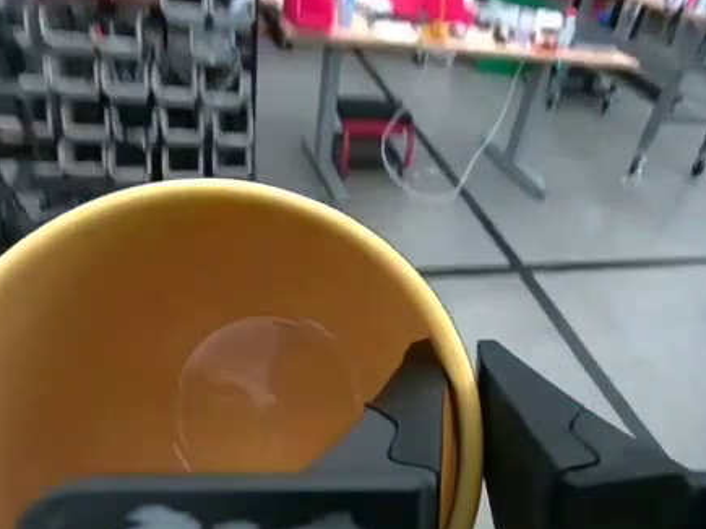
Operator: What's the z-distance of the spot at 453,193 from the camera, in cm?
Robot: 271.7
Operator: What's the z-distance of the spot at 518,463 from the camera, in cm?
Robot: 6.8
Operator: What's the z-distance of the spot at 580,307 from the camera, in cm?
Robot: 208.7
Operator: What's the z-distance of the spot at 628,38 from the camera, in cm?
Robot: 321.6
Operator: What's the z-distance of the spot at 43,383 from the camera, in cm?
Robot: 12.1
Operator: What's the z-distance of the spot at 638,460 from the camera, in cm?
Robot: 5.6
